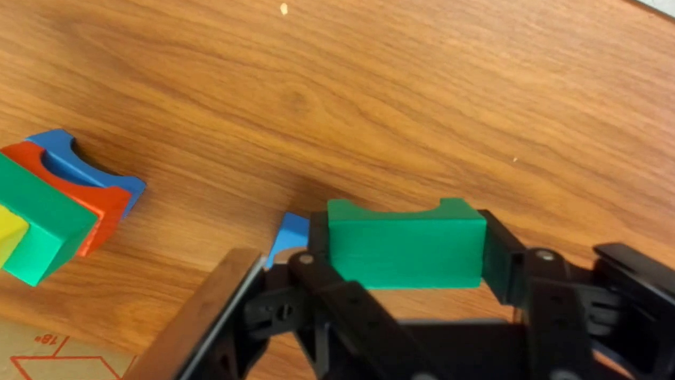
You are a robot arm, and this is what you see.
1. Locate a blue block and estimate the distance from the camera (inches). Not visible? Then just say "n/a".
(290, 231), 9.4 inches
